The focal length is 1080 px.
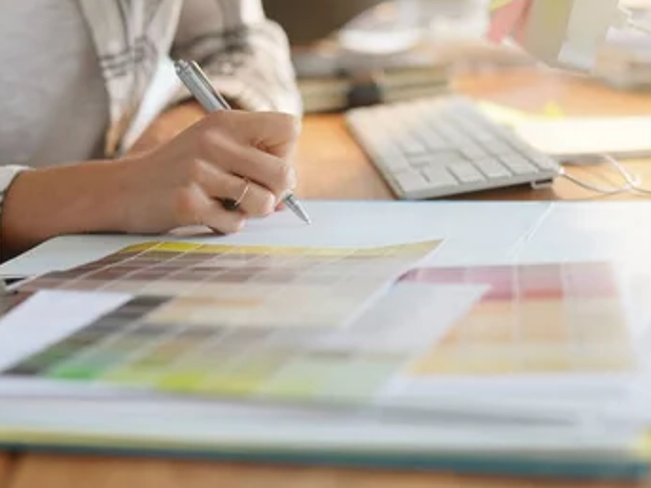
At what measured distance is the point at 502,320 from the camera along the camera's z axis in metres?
0.45

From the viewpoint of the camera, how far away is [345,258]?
0.58 metres

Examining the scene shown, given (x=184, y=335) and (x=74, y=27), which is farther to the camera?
(x=74, y=27)

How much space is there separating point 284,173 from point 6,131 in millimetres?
395

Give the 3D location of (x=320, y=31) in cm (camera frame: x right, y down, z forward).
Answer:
(-1, -28, 143)

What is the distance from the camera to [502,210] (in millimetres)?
682

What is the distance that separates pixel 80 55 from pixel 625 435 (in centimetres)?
74

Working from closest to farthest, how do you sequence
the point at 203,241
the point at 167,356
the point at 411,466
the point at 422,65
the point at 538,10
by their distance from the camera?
the point at 411,466
the point at 167,356
the point at 203,241
the point at 538,10
the point at 422,65

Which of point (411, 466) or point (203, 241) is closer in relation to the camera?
point (411, 466)

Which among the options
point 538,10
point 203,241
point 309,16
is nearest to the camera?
point 203,241

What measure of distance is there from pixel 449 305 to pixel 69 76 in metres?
0.61

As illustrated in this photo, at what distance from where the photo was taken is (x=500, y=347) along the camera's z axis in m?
0.42

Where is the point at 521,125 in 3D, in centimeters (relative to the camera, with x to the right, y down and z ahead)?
(18, -11, 101)

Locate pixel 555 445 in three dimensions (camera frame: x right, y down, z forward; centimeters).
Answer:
(8, 7, 36)

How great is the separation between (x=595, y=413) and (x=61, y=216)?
1.33 feet

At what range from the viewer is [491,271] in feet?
1.75

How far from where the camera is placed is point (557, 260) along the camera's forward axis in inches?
21.7

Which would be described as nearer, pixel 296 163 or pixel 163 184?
pixel 163 184

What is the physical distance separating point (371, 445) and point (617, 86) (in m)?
0.88

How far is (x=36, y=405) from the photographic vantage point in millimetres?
407

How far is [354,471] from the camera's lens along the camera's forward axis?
1.22ft

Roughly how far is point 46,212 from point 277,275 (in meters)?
0.20

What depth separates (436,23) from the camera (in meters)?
1.66
